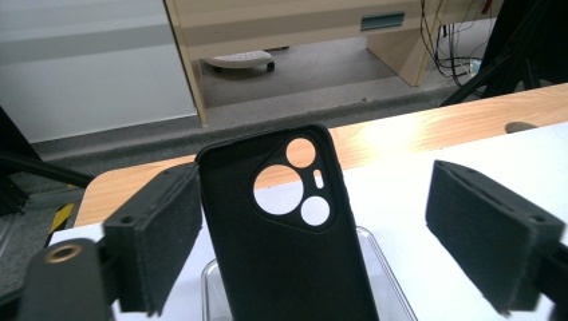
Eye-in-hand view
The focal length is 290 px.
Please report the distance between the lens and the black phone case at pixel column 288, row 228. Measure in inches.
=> approximately 6.6 in
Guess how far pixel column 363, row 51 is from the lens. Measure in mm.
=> approximately 1970 mm
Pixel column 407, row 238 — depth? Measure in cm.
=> approximately 25.2 cm
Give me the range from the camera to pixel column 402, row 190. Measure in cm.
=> approximately 29.1 cm
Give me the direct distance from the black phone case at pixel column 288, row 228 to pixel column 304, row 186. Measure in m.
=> approximately 0.026 m
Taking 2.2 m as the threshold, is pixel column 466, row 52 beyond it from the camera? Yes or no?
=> no
